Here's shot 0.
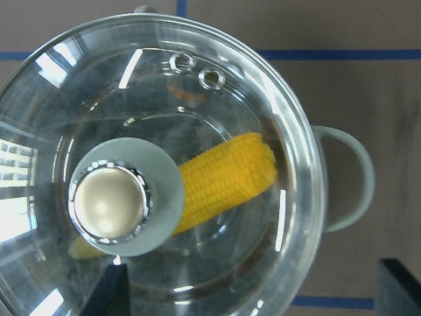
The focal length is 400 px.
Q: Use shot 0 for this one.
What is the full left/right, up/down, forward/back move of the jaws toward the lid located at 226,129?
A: Left by 1 centimetre, up by 3 centimetres, forward by 21 centimetres.
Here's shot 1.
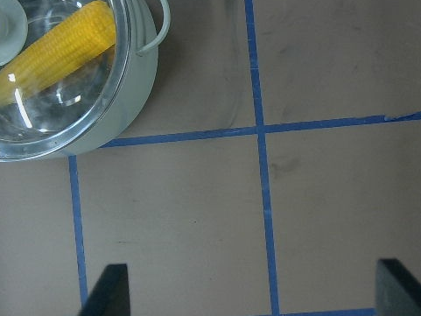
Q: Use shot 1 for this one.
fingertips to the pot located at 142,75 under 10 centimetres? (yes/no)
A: No.
